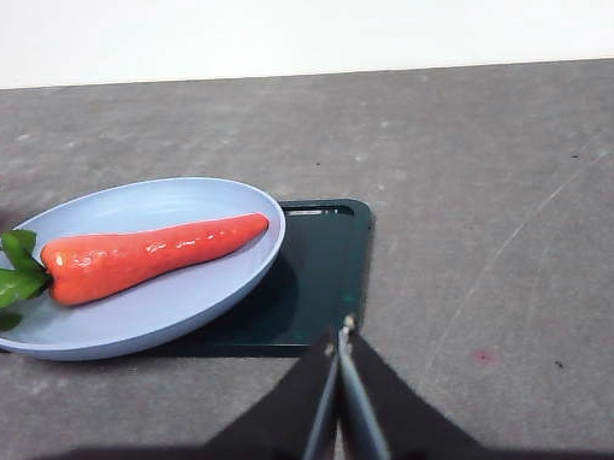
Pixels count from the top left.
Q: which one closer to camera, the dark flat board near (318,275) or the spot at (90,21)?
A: It looks like the dark flat board near (318,275) is nearer.
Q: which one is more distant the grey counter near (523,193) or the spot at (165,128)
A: It's the spot at (165,128).
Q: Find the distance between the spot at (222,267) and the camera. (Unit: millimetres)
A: Its depth is about 366 millimetres.
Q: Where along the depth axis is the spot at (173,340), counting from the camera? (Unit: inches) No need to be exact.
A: 12 inches, roughly.
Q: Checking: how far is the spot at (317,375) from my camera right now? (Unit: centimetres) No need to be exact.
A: I'd estimate 10 centimetres.
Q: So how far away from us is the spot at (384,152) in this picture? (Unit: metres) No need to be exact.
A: About 0.52 metres from the camera.
